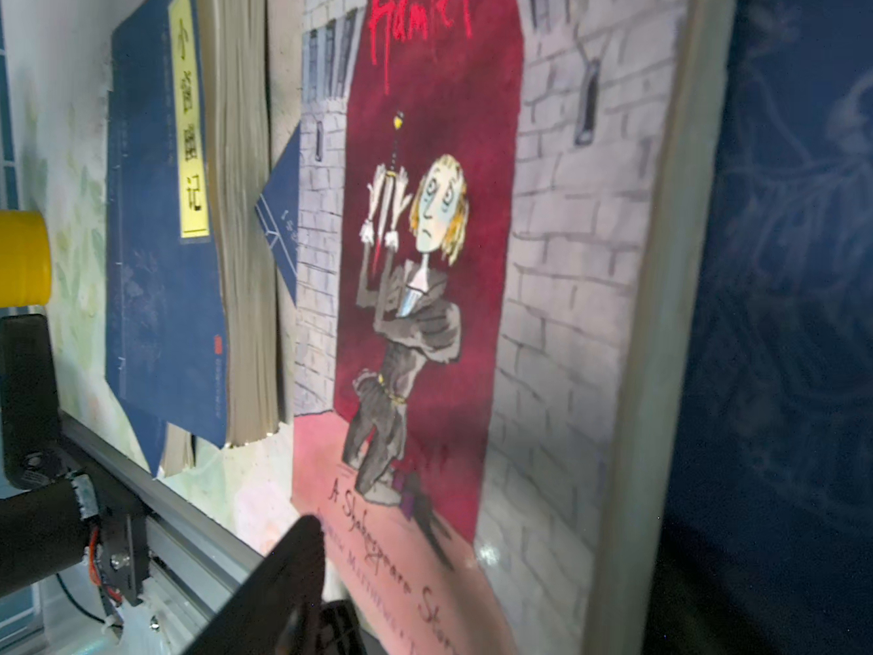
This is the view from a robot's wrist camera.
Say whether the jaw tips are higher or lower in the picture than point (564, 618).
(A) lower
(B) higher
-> B
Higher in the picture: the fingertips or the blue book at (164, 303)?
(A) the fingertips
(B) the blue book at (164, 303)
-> B
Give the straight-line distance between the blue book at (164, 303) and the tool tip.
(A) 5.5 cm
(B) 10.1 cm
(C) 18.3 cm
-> C
